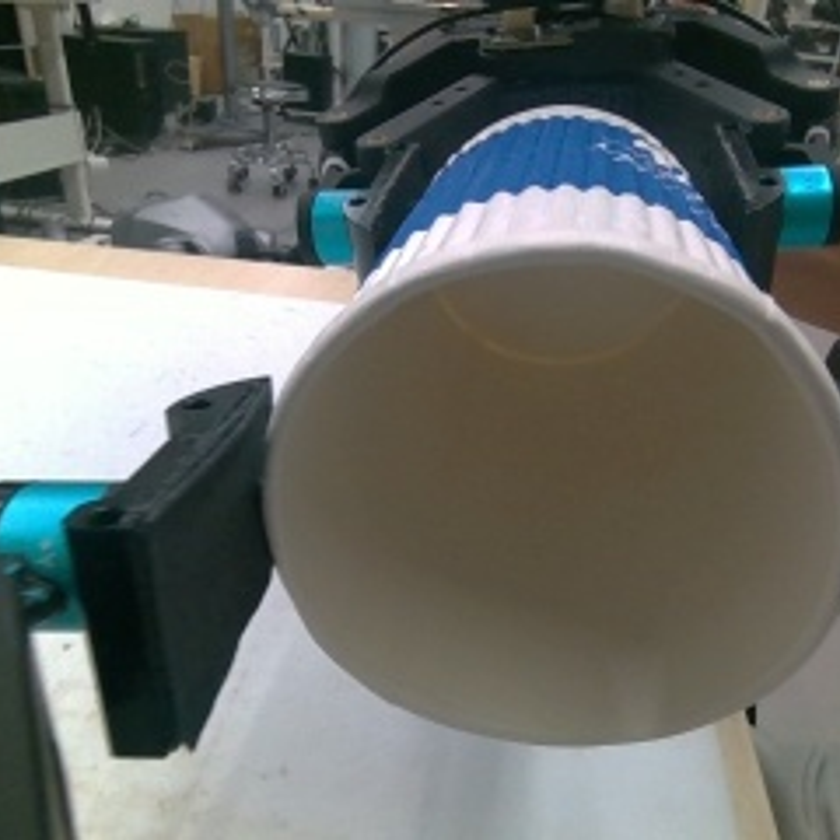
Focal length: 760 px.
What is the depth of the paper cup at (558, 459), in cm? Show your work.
True span ≈ 6.4 cm
Edge pixels: (314, 636), (774, 305)
Apparent span = √((774 − 314)² + (636 − 305)²) = 567 px
Depth = focal length × true span ÷ apparent span = 760 × 6.4 ÷ 567 = 8.6 cm
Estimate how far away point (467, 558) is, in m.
0.095
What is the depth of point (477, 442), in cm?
9.2
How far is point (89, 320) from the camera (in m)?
0.458
